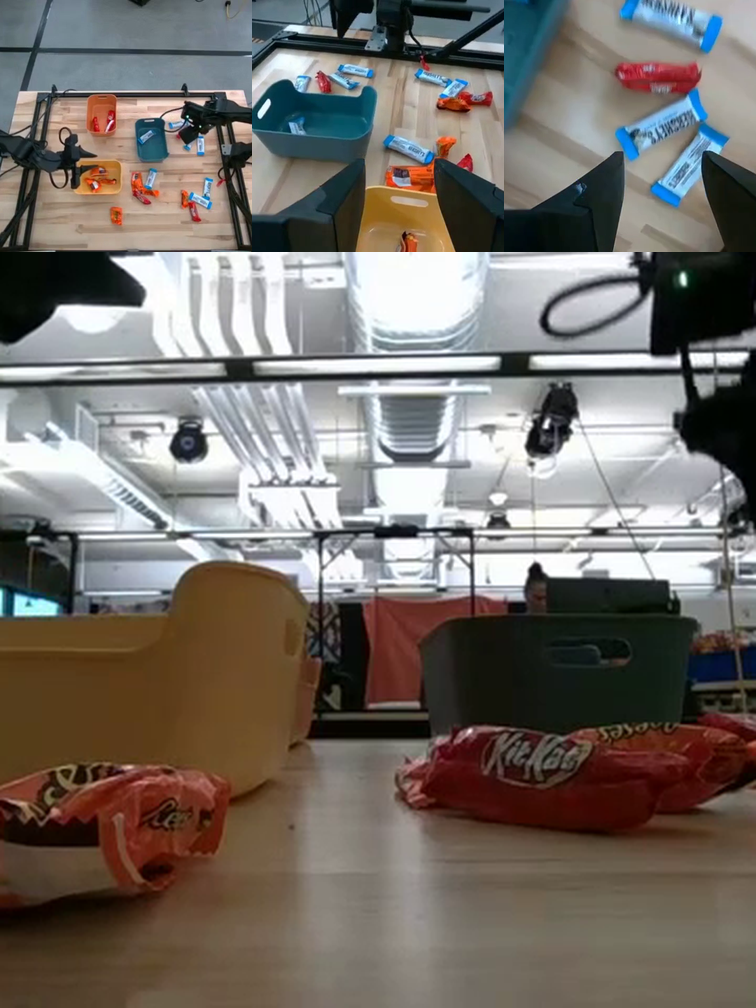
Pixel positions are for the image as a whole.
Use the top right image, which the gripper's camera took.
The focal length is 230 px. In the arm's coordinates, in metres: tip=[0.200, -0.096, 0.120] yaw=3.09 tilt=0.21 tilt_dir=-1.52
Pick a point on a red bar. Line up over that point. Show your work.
Red bar: at (658, 76)
Where the gripper would land: (661, 125)
Error right in the picture ≈ -0.003 m
Error up in the picture ≈ 0.047 m
Picture right, in the arm's axes = (cos(yaw), sin(yaw)) = (cos(3.09), sin(3.09)) = (-0.999, 0.052)
Picture up, in the arm's axes = (-sin(yaw), cos(yaw)) = (-0.052, -0.999)
Move = error right · picture right + error up · picture up = -0.003 · (-0.999, 0.052) + 0.047 · (-0.052, -0.999) = (0.001, -0.047) m
Target = tip + move = (0.200, -0.096) + (0.001, -0.047) = (0.201, -0.143) m
Distance to move = √(0.001² + (-0.047)²) = 0.047 m
Already lined up (within 0.02 m)? 0.047 ≥ 0.02, so no
